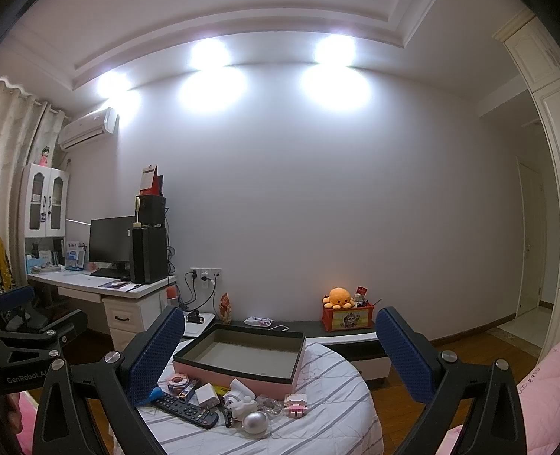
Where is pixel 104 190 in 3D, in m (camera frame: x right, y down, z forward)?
(-1.615, -0.372, 1.638)

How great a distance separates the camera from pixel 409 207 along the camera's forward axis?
64.28 inches

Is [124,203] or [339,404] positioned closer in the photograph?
[339,404]

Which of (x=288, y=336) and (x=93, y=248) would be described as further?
(x=93, y=248)

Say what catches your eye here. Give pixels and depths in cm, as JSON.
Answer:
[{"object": "pearl ball", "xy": [255, 422], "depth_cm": 27.2}]

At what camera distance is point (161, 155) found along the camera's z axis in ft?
5.398

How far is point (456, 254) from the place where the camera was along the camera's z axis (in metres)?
1.614

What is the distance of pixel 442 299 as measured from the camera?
5.237 ft

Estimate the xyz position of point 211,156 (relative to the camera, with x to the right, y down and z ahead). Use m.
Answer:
(-0.520, -0.551, 1.642)

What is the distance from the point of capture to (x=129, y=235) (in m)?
1.267

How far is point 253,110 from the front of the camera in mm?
1660

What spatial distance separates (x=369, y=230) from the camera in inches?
63.95

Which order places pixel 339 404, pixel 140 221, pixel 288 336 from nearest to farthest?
pixel 339 404
pixel 288 336
pixel 140 221

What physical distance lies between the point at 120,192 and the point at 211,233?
0.961 metres

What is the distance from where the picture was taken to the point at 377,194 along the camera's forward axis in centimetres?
163.6

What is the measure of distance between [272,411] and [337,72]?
7.455ft

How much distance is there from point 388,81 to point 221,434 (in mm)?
2533

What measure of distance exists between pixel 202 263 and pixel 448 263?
81.55 inches
